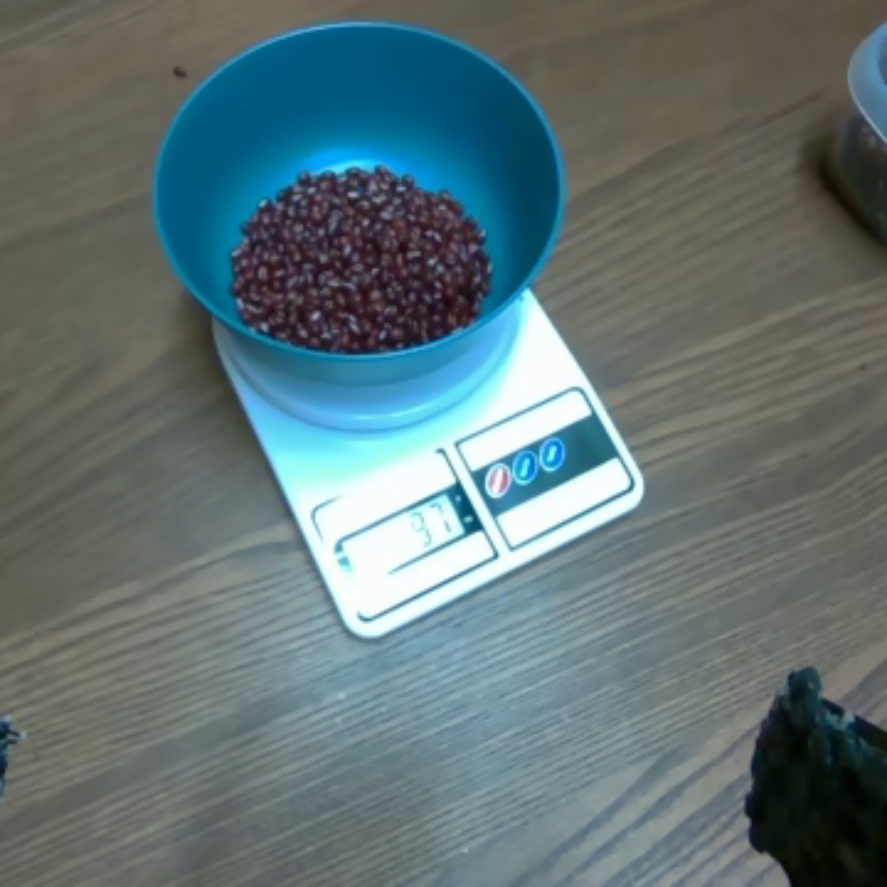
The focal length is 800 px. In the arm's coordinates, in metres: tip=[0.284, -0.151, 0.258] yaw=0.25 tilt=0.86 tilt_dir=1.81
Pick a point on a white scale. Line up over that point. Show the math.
White scale: at (457, 469)
Going straight down, the gripper lands at: (377, 769)
Error right in the image ≈ 0.033 m
Error up in the image ≈ 0.127 m
Image right, in the arm's axes = (cos(yaw), sin(yaw)) = (cos(0.25), sin(0.25)) = (0.969, 0.247)
Image up, in the arm's axes = (-sin(yaw), cos(yaw)) = (-0.247, 0.969)
Move = error right * image right + error up * image up = 0.033 * (0.969, 0.247) + 0.127 * (-0.247, 0.969) = (0.001, 0.131) m
Target = tip + move = (0.284, -0.151) + (0.001, 0.131) = (0.285, -0.020) m
Length of the move = sqrt(0.001^2 + 0.131^2) = 0.131 m
Lined up before moving (within 0.02 m)? 0.131 >= 0.02, so no
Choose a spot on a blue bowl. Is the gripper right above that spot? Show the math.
Blue bowl: at (358, 94)
Going straight down, the gripper lands at: (377, 769)
Error right in the image ≈ -0.015 m
Error up in the image ≈ 0.294 m
Image right, in the arm's axes = (cos(yaw), sin(yaw)) = (cos(0.25), sin(0.25)) = (0.969, 0.247)
Image up, in the arm's axes = (-sin(yaw), cos(yaw)) = (-0.247, 0.969)
Move = error right * image right + error up * image up = -0.015 * (0.969, 0.247) + 0.294 * (-0.247, 0.969) = (-0.087, 0.281) m
Target = tip + move = (0.284, -0.151) + (-0.087, 0.281) = (0.197, 0.130) m
Length of the move = sqrt((-0.087)^2 + 0.281^2) = 0.294 m
Lined up (within 0.02 m)? 0.294 >= 0.02, so no
